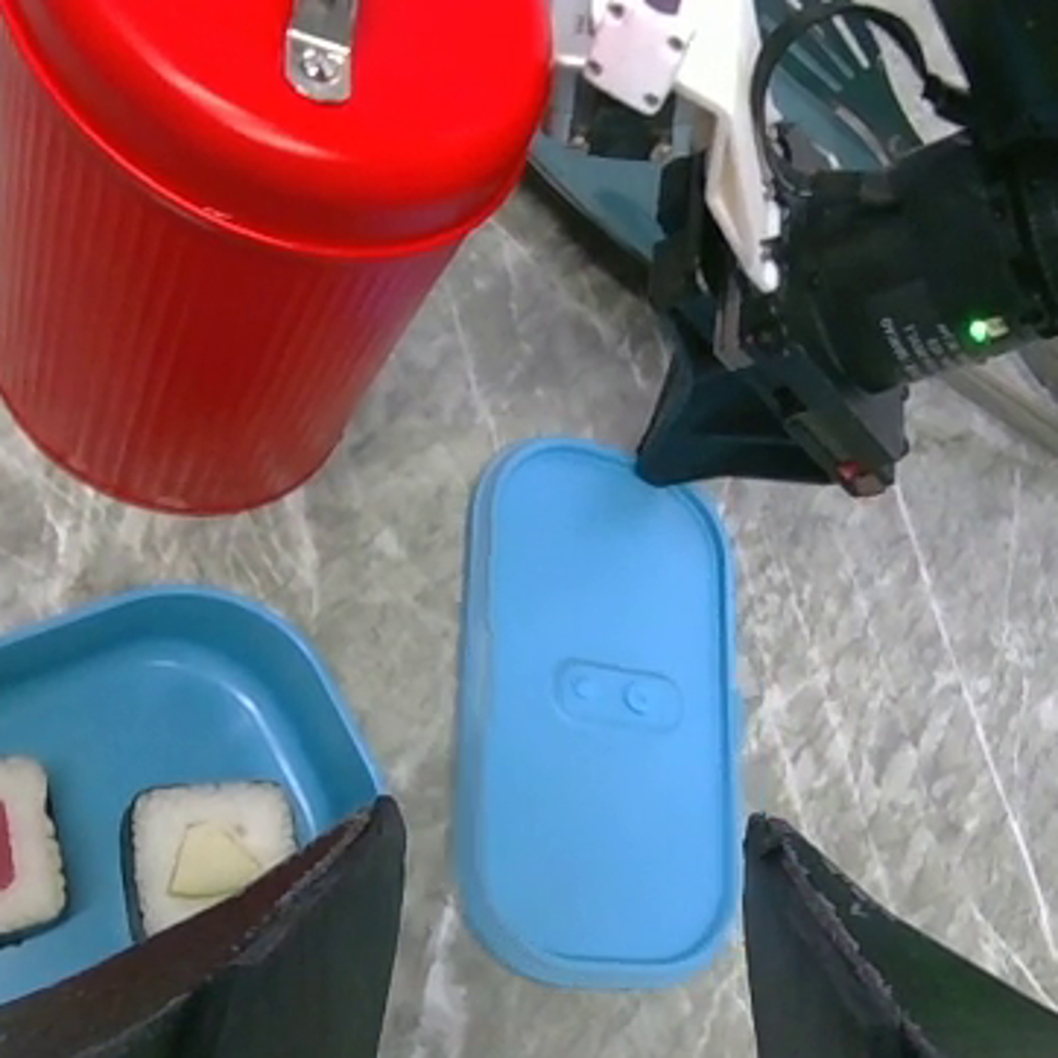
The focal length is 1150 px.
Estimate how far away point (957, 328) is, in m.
0.291
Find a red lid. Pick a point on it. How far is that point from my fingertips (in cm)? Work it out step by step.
Where the fingertips would meet: at (570, 839), depth: about 14.9 cm
Red lid: at (173, 80), depth: about 19.7 cm
Ahead = object depth - fingertip depth = 19.7 - 14.9 = 4.8 cm
Right of the fingertips: about -7.1 cm
Down from the fingertips: about -12.6 cm
Distance = sqrt(ahead^2 + right^2 + down^2) = sqrt(4.8^2 + (-7.1)^2 + (-12.6)^2) = 15.2 cm
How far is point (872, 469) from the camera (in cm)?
34.1
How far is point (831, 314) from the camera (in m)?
0.300
